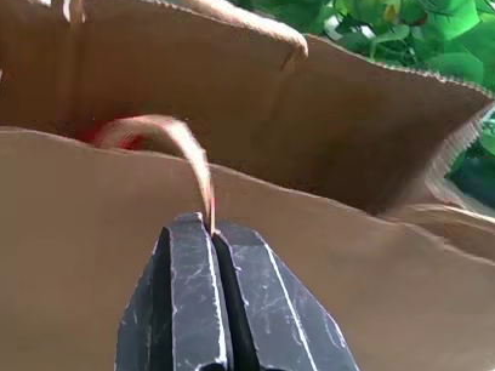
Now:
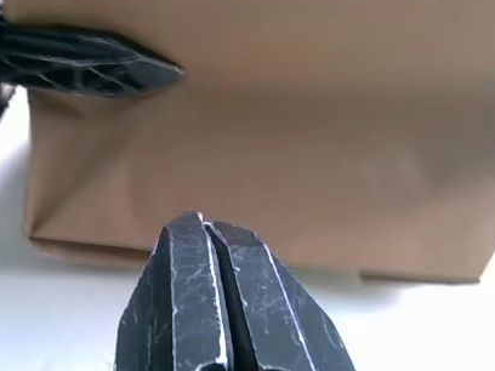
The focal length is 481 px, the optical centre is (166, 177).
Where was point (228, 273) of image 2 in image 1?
on the gripper
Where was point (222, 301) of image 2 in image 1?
on the gripper
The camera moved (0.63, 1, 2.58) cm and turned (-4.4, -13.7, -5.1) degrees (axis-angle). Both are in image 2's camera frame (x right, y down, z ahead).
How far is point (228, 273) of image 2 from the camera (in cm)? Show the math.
Match in image 1: it moves with the camera, so can't triangulate
Estimated depth ~ 7.2 cm
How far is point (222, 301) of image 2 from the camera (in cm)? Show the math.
Match in image 1: it moves with the camera, so can't triangulate
Estimated depth ~ 6.8 cm
